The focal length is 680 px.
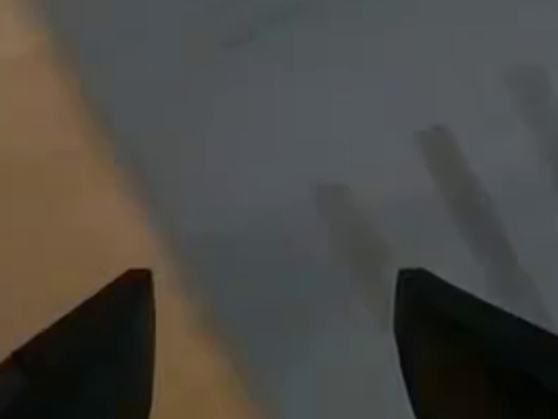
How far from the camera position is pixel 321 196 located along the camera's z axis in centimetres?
18.1

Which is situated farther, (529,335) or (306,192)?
(306,192)

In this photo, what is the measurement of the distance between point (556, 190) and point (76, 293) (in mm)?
140

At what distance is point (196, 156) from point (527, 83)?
10.1 centimetres

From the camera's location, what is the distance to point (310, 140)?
0.179 metres

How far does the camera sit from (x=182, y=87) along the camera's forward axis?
16.5 cm

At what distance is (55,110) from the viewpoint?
6.16 inches

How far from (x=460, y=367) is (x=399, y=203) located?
105 millimetres

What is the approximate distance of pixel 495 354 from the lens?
79 millimetres

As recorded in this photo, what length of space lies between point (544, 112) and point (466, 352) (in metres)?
0.138

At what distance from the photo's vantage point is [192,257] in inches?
6.64

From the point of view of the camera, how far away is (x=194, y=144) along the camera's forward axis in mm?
167

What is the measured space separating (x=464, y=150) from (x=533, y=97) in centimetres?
2.8

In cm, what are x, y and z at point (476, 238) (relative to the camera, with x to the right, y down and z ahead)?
(5.5, 0.8, 19.7)

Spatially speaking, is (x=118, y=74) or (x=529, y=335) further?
(x=118, y=74)

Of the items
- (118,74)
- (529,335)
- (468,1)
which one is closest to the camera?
(529,335)

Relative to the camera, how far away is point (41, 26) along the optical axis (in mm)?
155

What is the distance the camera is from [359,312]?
18.5cm

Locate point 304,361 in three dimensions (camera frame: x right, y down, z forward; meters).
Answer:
(0.006, 0.039, 0.180)

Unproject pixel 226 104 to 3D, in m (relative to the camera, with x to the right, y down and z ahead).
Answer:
(-0.013, -0.026, 0.169)

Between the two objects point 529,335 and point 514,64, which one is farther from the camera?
point 514,64

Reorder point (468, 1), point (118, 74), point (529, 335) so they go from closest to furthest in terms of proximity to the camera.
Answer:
point (529, 335), point (118, 74), point (468, 1)
